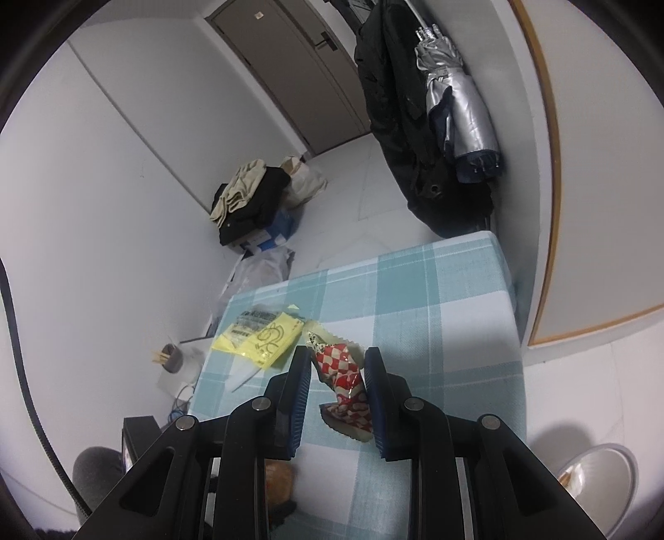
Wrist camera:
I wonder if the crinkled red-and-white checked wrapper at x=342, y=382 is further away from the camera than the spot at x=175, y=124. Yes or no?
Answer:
no
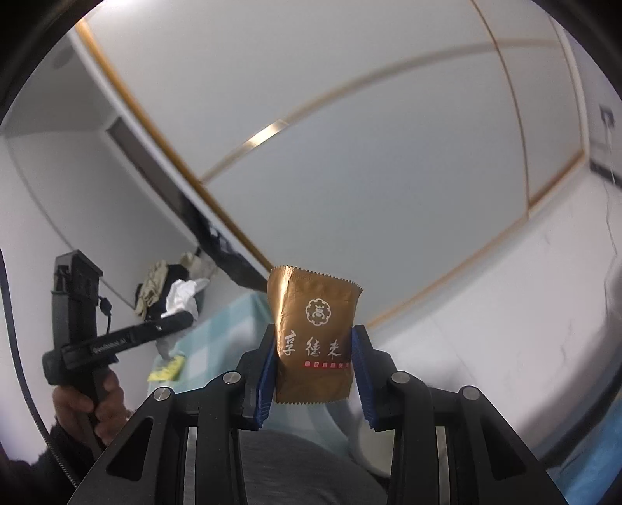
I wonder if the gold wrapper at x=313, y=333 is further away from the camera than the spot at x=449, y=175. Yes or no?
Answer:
no
